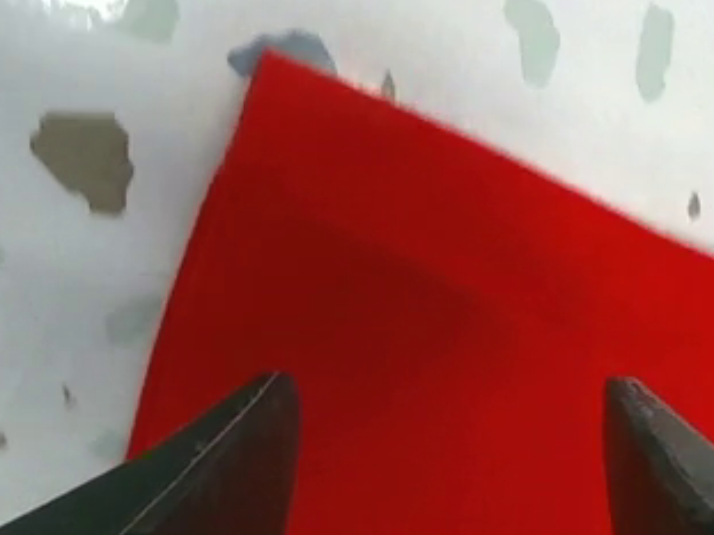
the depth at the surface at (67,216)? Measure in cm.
16.5 cm

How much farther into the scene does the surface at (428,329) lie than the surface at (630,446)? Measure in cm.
6.3 cm

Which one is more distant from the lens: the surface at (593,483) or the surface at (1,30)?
the surface at (593,483)

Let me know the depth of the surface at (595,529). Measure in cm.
19.8 cm

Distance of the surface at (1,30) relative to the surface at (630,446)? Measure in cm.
12.1 cm

